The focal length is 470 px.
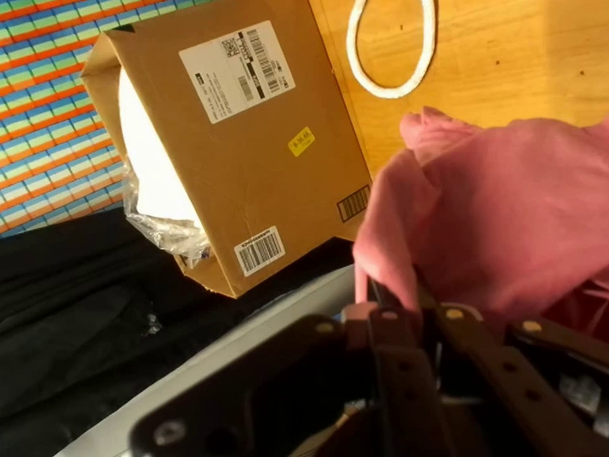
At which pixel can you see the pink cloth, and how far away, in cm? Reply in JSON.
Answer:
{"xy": [543, 209], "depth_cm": 17.0}

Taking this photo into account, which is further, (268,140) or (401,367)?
(268,140)

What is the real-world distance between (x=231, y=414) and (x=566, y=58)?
1.681ft

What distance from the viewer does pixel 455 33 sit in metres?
0.552

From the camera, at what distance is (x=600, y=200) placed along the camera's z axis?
0.166 metres

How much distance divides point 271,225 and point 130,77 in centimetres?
27.5

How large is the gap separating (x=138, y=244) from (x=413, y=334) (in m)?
0.927

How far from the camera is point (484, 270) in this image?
0.539 feet

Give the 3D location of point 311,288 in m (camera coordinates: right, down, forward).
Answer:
(0.021, 0.186, 1.441)

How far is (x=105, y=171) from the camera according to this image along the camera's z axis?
1.041 meters

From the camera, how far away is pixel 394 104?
0.682 meters

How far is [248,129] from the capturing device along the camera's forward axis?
673 millimetres

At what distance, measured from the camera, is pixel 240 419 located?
0.293ft

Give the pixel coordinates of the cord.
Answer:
(391, 92)

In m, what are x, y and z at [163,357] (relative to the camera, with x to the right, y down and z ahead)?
(-0.333, 0.304, 1.101)

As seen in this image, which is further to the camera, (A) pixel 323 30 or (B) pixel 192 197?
(A) pixel 323 30

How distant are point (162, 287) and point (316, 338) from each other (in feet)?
3.119

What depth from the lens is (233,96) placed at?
65.6 centimetres
